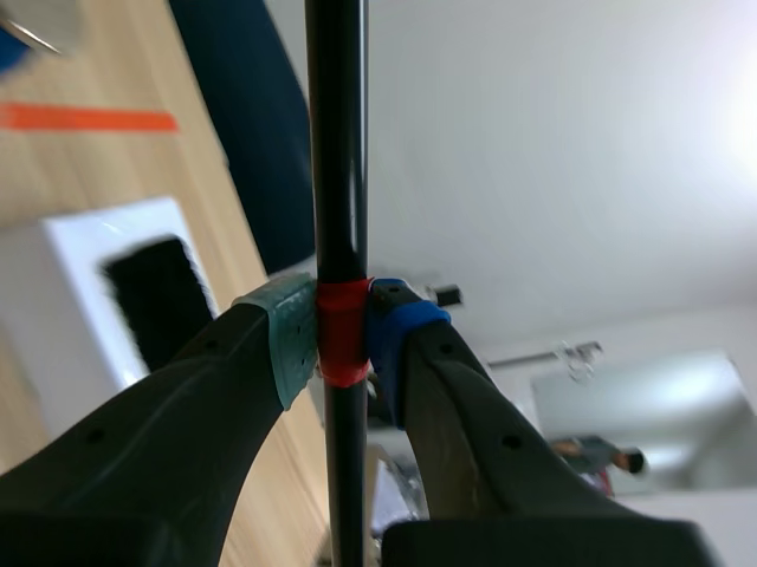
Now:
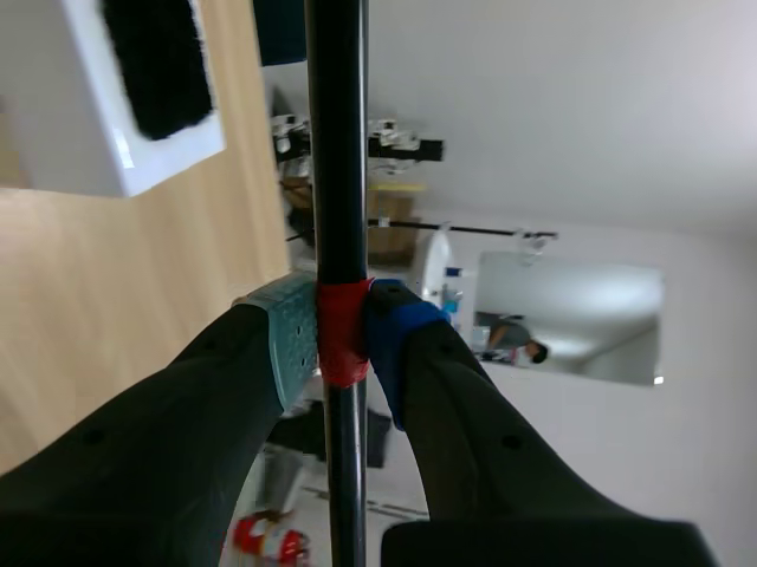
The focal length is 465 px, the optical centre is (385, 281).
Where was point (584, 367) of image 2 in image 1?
[691, 478]
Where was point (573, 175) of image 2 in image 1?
[591, 281]
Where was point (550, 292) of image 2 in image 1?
[616, 402]
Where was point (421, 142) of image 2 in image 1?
[437, 295]
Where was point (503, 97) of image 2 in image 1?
[499, 233]
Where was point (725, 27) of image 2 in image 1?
[673, 123]
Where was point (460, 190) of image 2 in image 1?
[488, 325]
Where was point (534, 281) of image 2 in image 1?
[594, 395]
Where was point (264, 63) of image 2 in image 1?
[270, 274]
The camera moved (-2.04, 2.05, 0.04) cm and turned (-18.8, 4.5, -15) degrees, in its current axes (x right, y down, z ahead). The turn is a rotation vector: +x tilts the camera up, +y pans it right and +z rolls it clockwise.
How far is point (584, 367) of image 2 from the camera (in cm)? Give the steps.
Same point in image 1: (691, 478)
Lens distortion: small
With the camera's turn undone = (691, 478) rotated by (18.8, -4.5, 15) degrees = (582, 369)
Shift in x = 582 − 584 = -2 px, too small to triangulate
Estimated depth ≈ 271.3 cm
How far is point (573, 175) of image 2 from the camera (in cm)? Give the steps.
Same point in image 1: (591, 281)
Lens distortion: small
With the camera's turn undone = (591, 281) rotated by (18.8, -4.5, 15) degrees = (568, 178)
Shift in x = 568 − 573 = -5 px, too small to triangulate
Estimated depth ≈ 212.4 cm
